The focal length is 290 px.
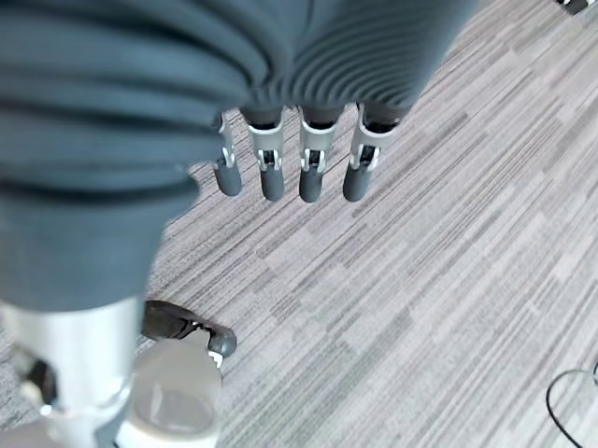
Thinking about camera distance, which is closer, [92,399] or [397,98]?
[397,98]

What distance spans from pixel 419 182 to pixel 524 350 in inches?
16.13

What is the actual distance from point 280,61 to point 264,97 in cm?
1.2

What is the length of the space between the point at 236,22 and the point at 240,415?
0.584m

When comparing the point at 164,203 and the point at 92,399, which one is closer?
the point at 164,203

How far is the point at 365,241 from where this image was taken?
2.025ft

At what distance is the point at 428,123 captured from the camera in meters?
0.704

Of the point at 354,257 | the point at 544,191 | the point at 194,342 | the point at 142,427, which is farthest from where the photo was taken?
the point at 544,191

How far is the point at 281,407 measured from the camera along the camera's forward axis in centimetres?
52.8

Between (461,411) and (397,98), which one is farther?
(461,411)

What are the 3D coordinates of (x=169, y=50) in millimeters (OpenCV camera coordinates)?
(-20, -33, 51)

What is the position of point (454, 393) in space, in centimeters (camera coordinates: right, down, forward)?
(32.7, 30.0, 57.1)

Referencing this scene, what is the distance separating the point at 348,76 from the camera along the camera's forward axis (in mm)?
74

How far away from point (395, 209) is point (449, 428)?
1.432 ft

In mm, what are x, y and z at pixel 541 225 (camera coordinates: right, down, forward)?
(590, -30, 679)

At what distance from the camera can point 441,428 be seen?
55.4 centimetres

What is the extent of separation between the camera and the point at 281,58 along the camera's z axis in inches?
2.57

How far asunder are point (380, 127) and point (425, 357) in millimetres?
593

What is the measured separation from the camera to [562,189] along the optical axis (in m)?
0.711

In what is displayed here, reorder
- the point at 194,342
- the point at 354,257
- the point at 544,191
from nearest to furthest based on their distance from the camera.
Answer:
the point at 194,342
the point at 354,257
the point at 544,191

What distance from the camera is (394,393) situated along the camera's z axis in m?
0.558

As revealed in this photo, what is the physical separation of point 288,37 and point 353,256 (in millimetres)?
569

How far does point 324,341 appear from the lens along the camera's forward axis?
561mm
